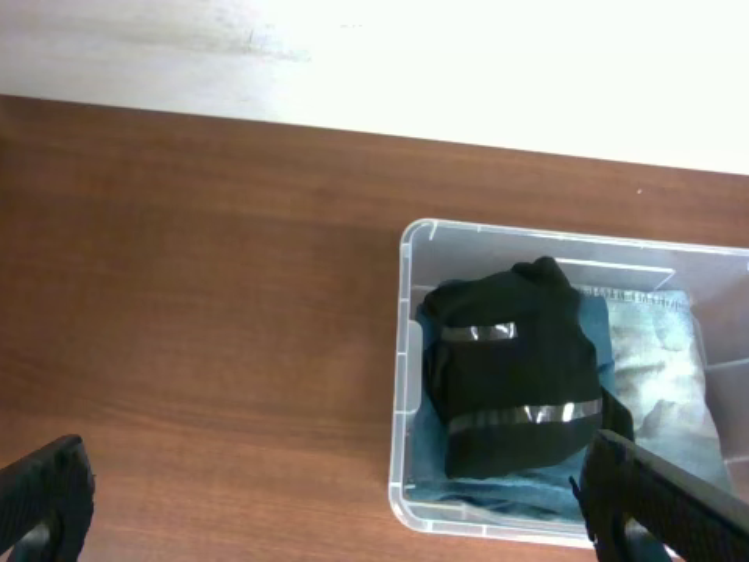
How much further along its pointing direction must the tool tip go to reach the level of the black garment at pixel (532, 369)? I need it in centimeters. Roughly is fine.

About 30 centimeters

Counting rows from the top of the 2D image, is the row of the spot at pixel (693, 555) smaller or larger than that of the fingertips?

Larger

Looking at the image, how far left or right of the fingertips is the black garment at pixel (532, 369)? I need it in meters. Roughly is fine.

0.17 meters to the right

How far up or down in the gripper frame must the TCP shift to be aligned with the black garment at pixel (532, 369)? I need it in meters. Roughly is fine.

0.19 meters down

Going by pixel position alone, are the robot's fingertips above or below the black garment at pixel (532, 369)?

Below

